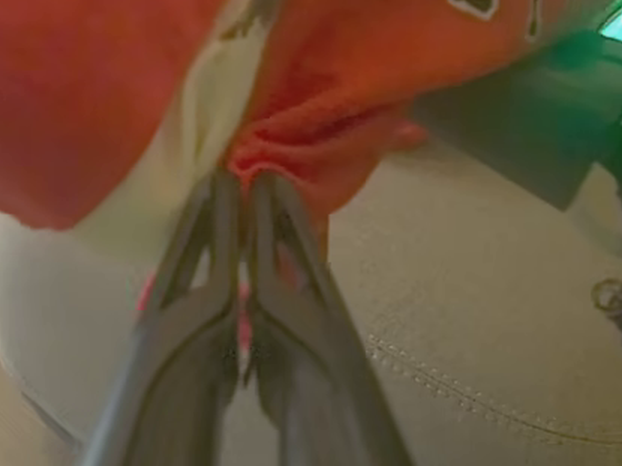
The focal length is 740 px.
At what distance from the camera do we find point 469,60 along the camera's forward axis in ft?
0.37

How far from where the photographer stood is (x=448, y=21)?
0.363ft

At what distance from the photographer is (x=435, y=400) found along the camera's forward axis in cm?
42.5

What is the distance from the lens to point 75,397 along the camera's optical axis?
622 millimetres

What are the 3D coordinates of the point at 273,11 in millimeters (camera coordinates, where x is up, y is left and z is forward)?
(31, 5, 100)

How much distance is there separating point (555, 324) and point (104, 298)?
0.31m

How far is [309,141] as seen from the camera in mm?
108

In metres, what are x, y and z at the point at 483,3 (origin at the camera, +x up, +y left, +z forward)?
(0.036, -0.027, 0.113)

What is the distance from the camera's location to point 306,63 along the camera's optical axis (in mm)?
104

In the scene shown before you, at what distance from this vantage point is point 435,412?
424 millimetres

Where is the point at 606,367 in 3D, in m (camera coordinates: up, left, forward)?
(-0.073, -0.162, 0.432)

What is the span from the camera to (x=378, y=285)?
46.5cm

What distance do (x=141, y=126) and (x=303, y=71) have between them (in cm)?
2.5

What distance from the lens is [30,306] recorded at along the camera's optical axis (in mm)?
616
